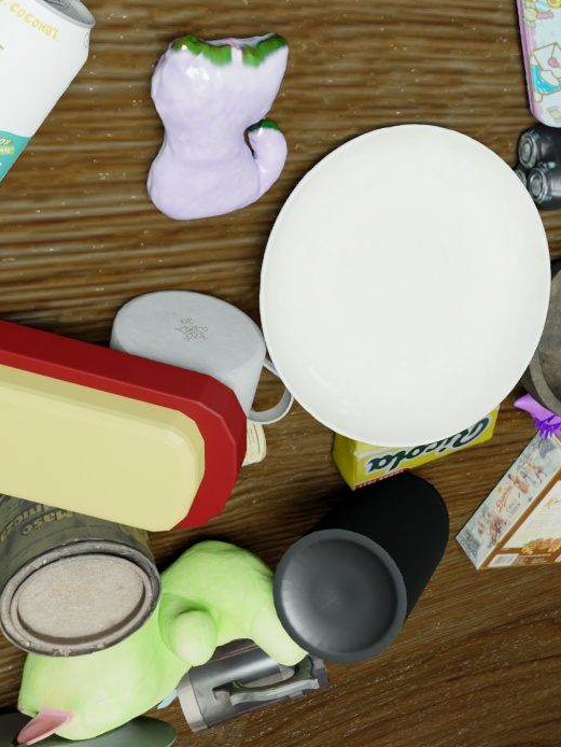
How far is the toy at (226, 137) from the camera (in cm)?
47.1
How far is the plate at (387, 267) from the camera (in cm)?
57.0
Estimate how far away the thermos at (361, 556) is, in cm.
70.3
